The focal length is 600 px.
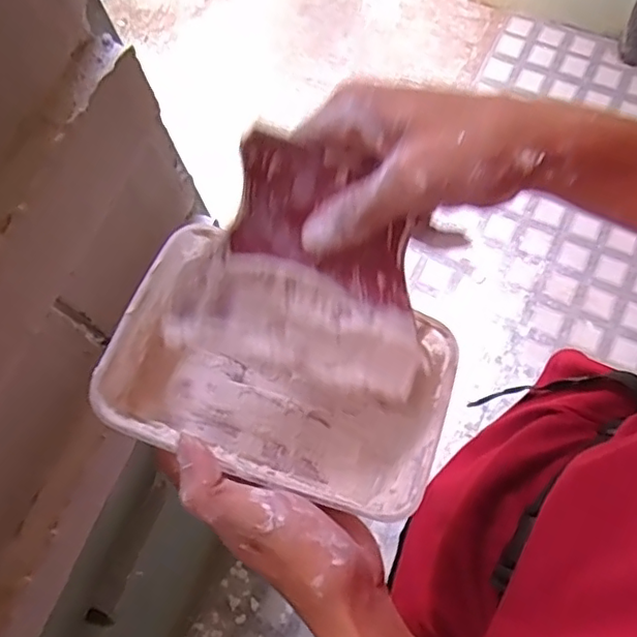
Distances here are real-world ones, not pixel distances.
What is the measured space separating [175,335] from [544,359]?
4.578ft

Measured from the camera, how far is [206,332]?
0.287 meters

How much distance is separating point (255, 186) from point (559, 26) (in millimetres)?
1958

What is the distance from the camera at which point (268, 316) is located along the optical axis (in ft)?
0.953

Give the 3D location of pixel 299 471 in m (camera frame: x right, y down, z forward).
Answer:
(-0.011, 0.084, 0.329)

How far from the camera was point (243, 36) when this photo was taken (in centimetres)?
191.6

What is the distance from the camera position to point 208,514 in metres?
0.262

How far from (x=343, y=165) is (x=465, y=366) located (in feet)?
4.336

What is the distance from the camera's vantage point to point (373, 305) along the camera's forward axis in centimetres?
29.6

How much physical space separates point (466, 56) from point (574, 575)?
1.820 metres

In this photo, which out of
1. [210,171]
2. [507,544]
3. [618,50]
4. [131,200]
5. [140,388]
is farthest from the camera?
[210,171]

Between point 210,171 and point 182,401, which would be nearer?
point 182,401

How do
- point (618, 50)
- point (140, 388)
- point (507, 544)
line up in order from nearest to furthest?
point (140, 388) → point (507, 544) → point (618, 50)

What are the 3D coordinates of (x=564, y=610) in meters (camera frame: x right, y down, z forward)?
(0.119, 0.142, 0.291)

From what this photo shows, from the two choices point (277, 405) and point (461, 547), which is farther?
point (461, 547)

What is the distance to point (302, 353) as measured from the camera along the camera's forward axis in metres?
0.295

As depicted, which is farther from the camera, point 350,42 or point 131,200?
point 350,42

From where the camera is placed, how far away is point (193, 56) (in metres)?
1.904

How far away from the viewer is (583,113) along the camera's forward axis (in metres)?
0.264

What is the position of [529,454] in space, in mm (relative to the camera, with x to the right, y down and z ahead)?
(146, 94, 413)

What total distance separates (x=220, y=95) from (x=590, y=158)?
6.155 ft

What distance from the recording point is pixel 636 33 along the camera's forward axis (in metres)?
1.704

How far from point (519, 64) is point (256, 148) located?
181.2 cm
